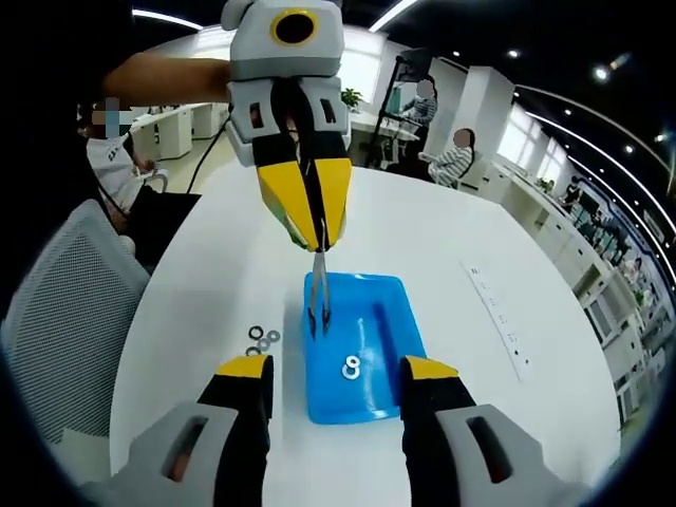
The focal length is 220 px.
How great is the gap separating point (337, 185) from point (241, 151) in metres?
0.06

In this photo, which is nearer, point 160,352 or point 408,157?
point 160,352

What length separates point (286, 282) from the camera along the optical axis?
30.7 centimetres

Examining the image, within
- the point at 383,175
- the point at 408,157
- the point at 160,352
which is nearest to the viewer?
the point at 160,352

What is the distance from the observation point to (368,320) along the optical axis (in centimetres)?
28.3

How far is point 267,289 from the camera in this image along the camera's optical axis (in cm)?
29.0

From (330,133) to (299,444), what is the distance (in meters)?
0.26

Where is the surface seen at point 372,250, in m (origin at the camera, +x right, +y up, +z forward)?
(0.060, 0.014, 0.398)

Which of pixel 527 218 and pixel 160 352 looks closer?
pixel 160 352

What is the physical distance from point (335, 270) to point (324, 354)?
14.0 centimetres

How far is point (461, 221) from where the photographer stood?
1.931ft

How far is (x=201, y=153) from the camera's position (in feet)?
8.39

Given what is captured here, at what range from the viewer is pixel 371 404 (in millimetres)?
201

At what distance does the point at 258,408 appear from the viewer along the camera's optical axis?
0.06 metres

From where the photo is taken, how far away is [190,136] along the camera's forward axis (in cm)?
246.2

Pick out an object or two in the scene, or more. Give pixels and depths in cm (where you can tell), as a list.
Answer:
- tweezers (319, 271)
- container (364, 318): 28.5 cm
- table washers (261, 340): 23.5 cm

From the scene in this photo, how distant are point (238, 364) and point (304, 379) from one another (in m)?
0.15

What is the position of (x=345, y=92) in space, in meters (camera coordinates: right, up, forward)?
(0.092, 2.233, 2.399)
